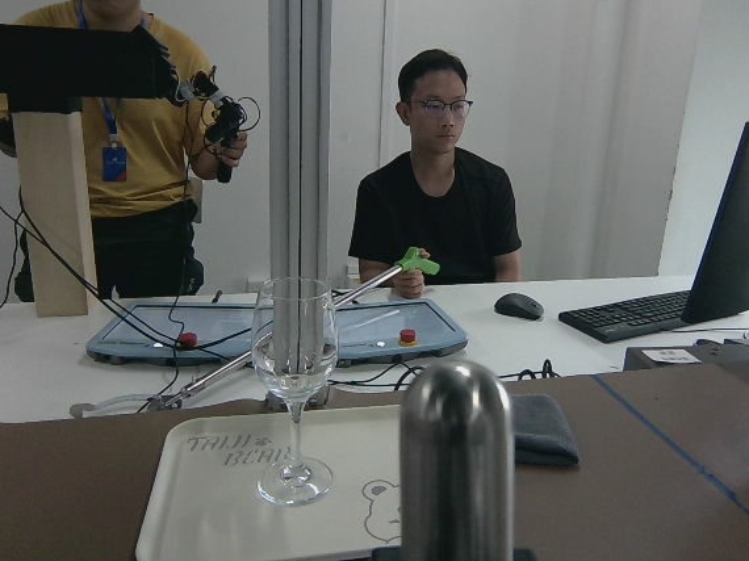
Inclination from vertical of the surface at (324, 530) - 89 deg
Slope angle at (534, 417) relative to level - 4 deg
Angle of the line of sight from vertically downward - 72 deg
